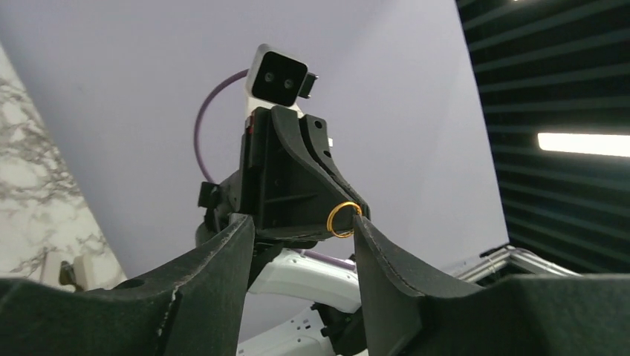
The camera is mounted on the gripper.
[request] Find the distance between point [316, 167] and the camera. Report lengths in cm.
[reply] 21.2 centimetres
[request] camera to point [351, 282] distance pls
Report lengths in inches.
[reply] 16.9 inches
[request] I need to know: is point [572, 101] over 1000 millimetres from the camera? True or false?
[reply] true
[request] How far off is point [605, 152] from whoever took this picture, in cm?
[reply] 163.3 centimetres
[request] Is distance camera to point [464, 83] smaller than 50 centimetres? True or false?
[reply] false
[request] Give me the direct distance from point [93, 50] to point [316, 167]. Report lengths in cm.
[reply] 67.1 centimetres
